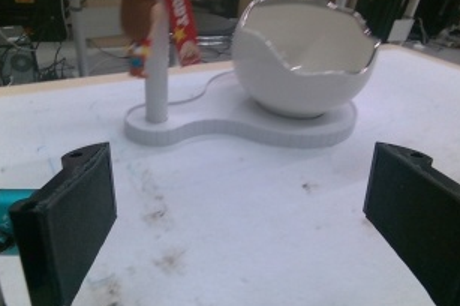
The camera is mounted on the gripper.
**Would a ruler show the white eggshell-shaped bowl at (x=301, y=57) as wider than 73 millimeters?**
Yes

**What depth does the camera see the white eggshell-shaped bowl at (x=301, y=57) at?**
14.6 inches

